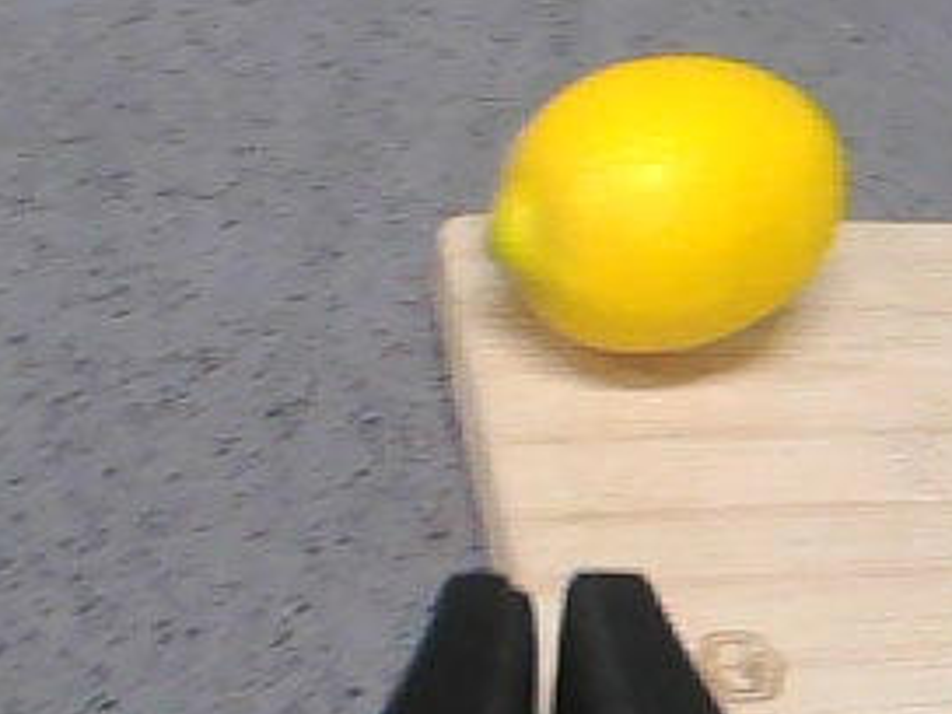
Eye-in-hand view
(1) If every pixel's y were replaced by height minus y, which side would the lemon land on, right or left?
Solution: right
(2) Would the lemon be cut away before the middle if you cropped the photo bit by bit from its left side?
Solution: no
